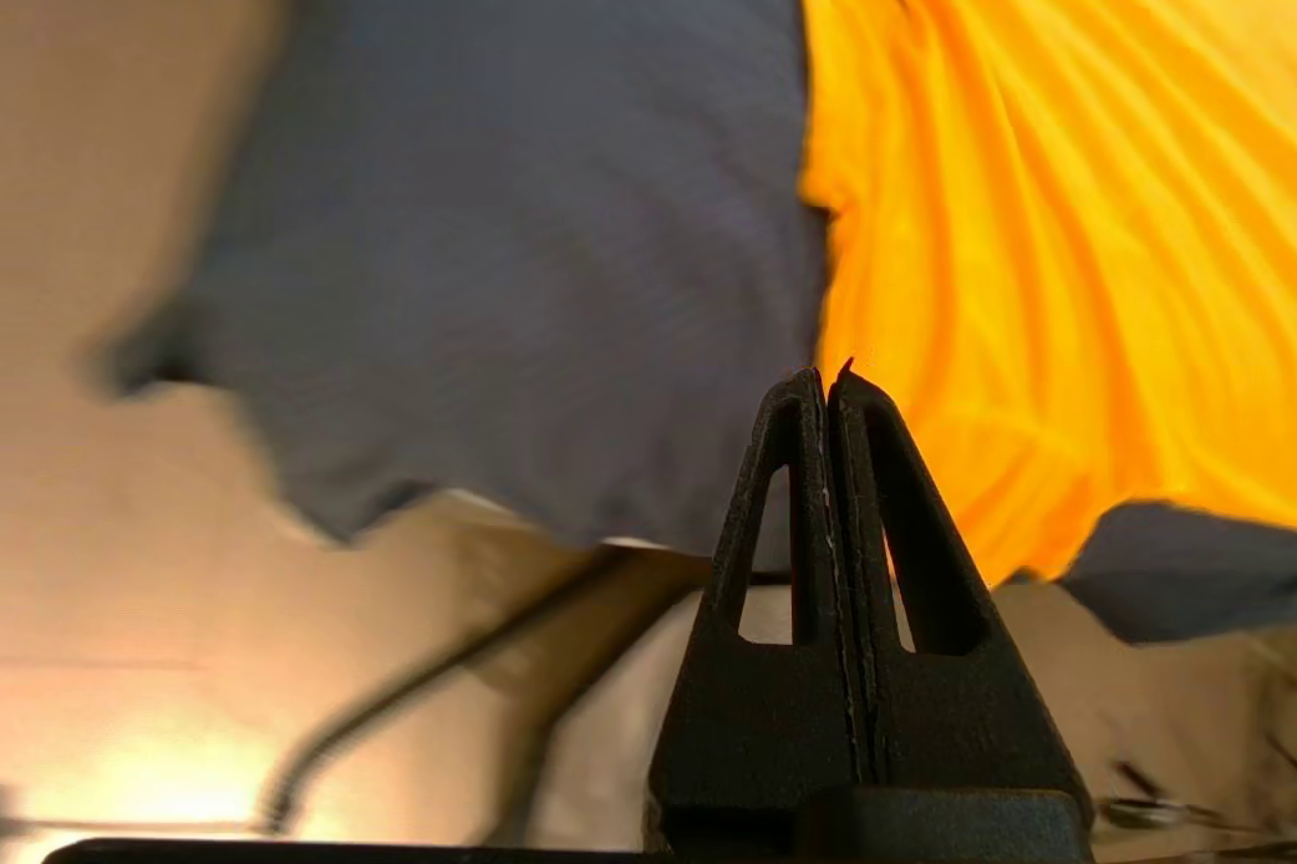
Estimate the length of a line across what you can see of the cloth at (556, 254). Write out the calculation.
Real size: about 26.4 cm
Edges: (203, 241), (824, 264)
Apparent size = sqrt((824 - 203)^2 + (264 - 241)^2) = 621 px
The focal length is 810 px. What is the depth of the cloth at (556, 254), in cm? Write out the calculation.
Depth = focal length * real size / apparent size = 810 * 26.4 / 621 = 34.4 cm
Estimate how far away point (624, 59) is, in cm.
33.8
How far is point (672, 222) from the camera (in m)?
0.34
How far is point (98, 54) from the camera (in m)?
0.82
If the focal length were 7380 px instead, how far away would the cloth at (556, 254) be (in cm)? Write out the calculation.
Depth = focal length * real size / apparent size = 7380 * 26.4 / 621 = 313.7 cm
